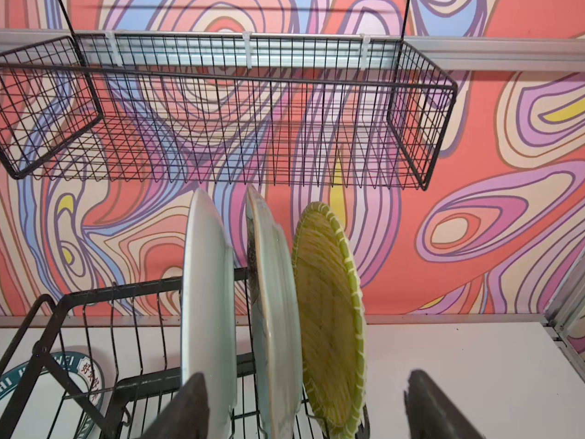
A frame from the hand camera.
- Do you need to move left to be aligned with the dish rack at x=291, y=109? (Y/N)
- Y.
- Please report the distance between the lens and the dish rack at x=291, y=109. In centimetres, please.
- I'd estimate 43 centimetres.
